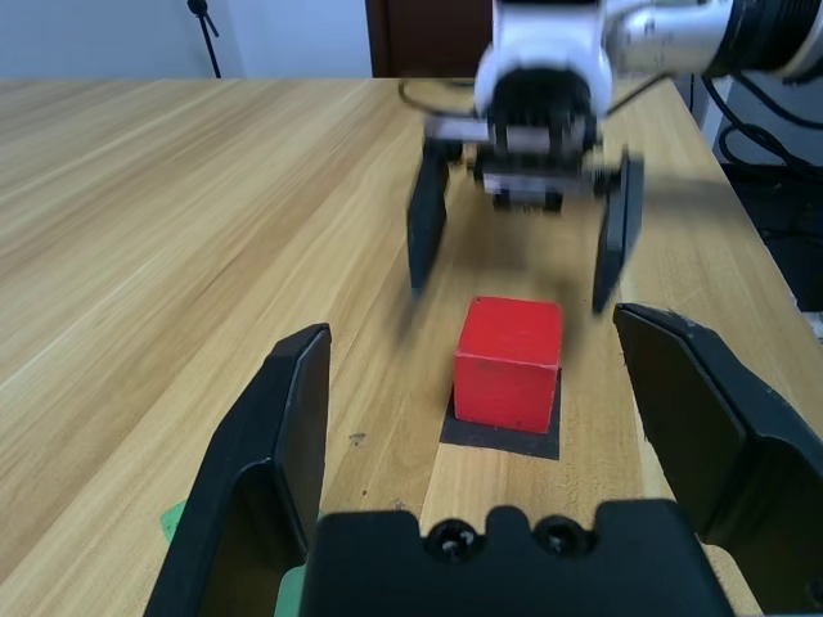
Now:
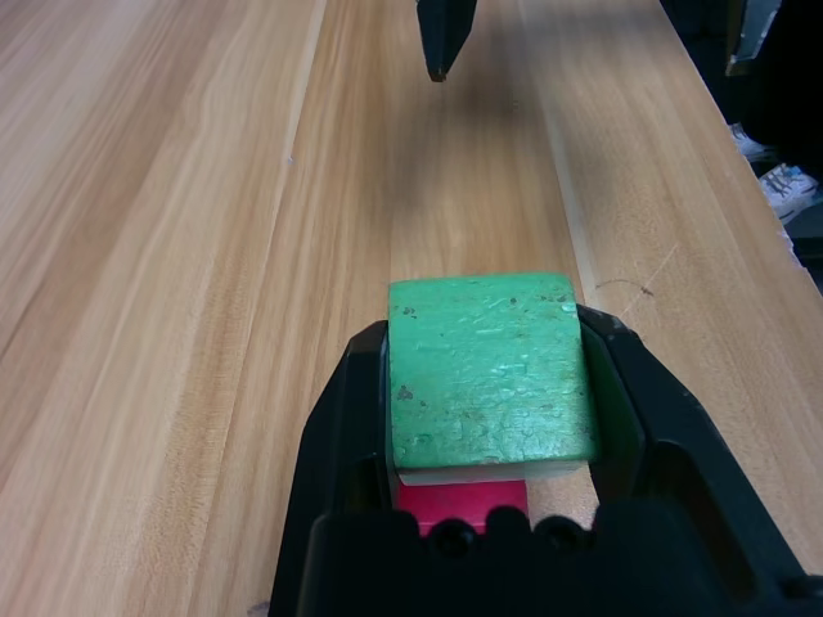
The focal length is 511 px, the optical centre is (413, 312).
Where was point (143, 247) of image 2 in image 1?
[310, 243]
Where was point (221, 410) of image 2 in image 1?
[349, 334]
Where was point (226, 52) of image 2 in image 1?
[384, 151]
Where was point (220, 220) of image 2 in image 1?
[365, 236]
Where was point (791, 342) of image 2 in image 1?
[784, 354]
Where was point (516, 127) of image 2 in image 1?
[587, 212]
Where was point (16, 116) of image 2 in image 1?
[237, 169]
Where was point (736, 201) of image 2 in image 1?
[752, 270]
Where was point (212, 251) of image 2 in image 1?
[357, 251]
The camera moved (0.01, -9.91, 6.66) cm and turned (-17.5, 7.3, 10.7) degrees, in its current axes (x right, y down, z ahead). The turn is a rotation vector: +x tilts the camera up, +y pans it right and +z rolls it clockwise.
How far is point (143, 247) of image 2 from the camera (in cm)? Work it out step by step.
Match in image 1: (310, 243)
Lens distortion: small
With the camera's turn undone = (310, 243) rotated by (17.5, -7.3, -10.7) degrees = (199, 97)
Shift in y = 97 - 247 = -150 px
Pixels from centre = 97 - 312 = -215 px
Depth = (focal length * move down - pixels from centre * move ahead) / shift = (511 * (-9.91) - (-215) * 6.66) / (-150) = (-5064.01 - (-1431.9)) / (-150) = -3632.11 / (-150) = 24.2 cm
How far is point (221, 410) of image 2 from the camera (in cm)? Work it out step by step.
Match in image 1: (349, 334)
Lens distortion: small
With the camera's turn undone = (349, 334) rotated by (17.5, -7.3, -10.7) degrees = (269, 193)
Shift in y = 193 - 410 = -217 px
Pixels from centre = 193 - 312 = -119 px
Depth = (focal length * move down - pixels from centre * move ahead) / shift = (511 * (-9.91) - (-119) * 6.66) / (-217) = (-5064.01 - (-792.54)) / (-217) = -4271.47 / (-217) = 19.7 cm
